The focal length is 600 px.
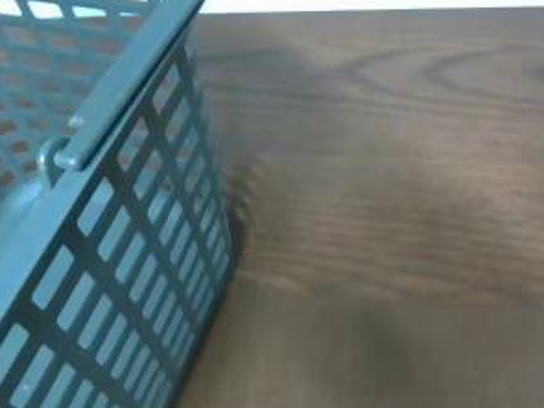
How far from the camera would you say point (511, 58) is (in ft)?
1.943

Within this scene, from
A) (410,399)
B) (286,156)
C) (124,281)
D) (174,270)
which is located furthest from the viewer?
(286,156)

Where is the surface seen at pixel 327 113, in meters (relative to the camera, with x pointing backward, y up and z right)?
(-0.591, 0.088, 0.055)

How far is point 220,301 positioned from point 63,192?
287 millimetres

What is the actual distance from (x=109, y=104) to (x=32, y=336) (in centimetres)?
9.8

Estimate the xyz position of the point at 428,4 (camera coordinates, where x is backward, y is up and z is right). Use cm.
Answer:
(-65.2, 21.5, 17.0)

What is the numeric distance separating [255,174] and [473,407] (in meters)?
0.278

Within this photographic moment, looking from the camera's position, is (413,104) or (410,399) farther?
(413,104)

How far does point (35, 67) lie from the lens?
0.450m

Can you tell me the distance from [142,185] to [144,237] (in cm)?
2.7

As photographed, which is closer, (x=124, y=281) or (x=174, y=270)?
(x=124, y=281)

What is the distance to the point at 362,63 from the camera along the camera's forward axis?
2.046 feet

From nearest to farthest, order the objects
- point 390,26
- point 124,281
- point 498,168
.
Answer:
point 124,281, point 498,168, point 390,26

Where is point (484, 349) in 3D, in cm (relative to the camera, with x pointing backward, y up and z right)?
(-43.3, -10.8, 15.7)

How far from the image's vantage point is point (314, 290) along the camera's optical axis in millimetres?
485

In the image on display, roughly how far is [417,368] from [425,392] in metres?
0.018

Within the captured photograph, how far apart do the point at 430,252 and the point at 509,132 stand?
146 mm

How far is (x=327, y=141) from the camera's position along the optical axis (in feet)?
1.875

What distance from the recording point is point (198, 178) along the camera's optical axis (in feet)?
1.186

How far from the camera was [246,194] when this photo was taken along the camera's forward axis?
0.553 metres

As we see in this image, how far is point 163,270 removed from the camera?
0.344m

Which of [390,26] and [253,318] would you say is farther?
[390,26]

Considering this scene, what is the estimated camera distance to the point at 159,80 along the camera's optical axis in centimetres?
27.9
